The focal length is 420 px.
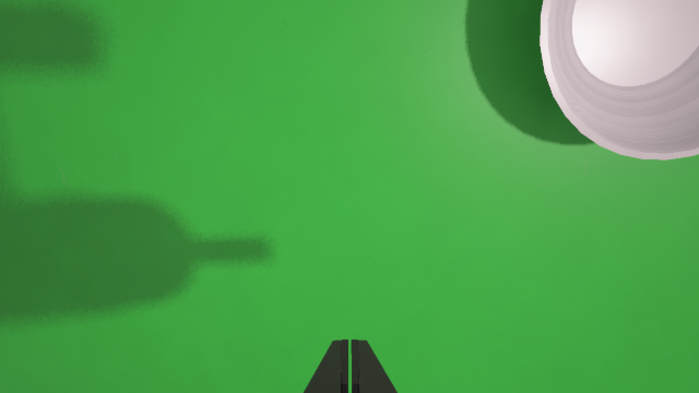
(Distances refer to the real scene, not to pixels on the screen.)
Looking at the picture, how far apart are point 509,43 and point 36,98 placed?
0.23 m

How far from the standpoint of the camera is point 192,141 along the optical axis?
0.707ft

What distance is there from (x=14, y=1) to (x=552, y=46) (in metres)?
0.25

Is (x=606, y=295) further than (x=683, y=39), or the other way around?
(x=606, y=295)

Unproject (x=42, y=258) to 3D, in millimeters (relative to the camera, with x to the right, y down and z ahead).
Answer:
(-175, 35, 237)

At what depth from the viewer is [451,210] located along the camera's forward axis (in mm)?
231

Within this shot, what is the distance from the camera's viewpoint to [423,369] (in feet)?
0.88

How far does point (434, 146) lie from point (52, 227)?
214 millimetres

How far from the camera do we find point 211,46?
7.88 inches

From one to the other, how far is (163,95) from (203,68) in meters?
0.03

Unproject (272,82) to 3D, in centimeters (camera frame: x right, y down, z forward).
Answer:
(-3.8, -5.7, 20.6)

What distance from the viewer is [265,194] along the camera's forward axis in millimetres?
226

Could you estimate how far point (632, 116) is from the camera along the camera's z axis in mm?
201

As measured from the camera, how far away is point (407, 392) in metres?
0.28

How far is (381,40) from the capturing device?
20.1cm

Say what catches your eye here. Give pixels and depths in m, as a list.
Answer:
- bowl (626, 72): 0.204 m

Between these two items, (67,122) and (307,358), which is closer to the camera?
(67,122)

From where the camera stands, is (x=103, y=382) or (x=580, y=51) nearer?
(x=580, y=51)
